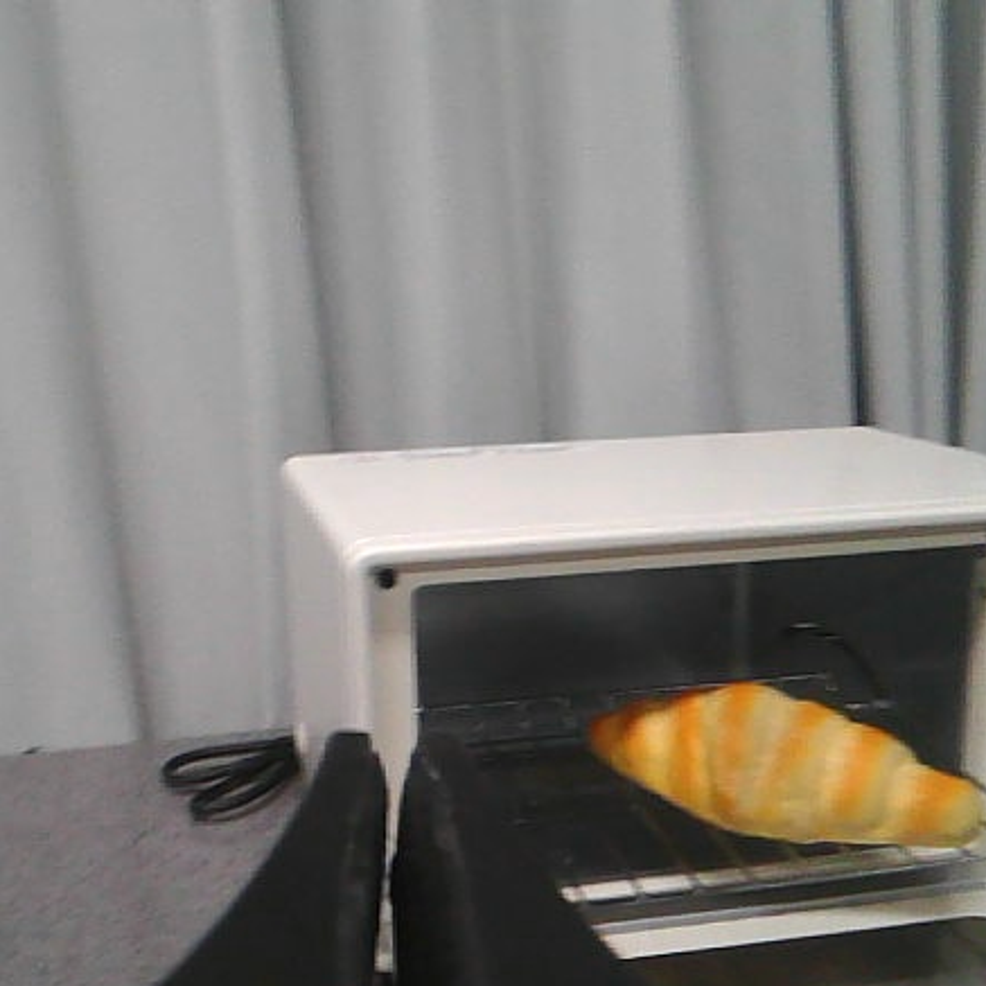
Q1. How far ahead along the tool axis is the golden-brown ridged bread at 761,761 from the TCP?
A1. About 11.0 inches, forward only.

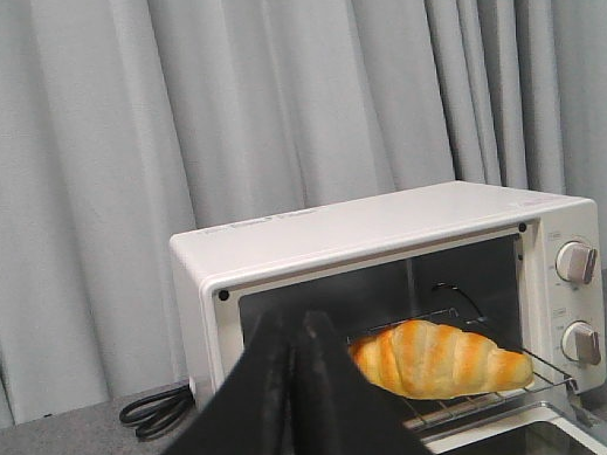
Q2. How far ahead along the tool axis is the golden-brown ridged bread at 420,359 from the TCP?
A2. About 11.0 inches, forward only.

